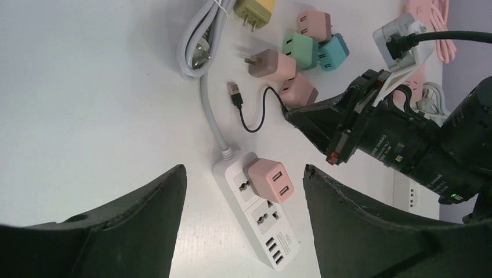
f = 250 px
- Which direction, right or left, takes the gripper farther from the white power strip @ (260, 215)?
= left
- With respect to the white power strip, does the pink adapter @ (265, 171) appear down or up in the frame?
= up
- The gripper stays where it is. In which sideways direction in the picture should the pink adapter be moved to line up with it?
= left
